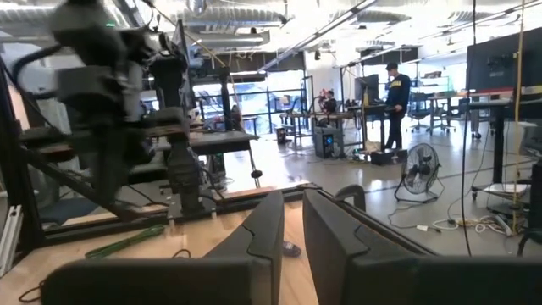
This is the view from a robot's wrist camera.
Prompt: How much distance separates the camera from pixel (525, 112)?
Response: Around 218.5cm.

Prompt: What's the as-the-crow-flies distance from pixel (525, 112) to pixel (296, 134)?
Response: It comes to 387.8cm.

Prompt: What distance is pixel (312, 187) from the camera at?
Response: Looks like 83.4cm.

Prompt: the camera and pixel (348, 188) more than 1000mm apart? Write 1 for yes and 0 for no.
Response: 0

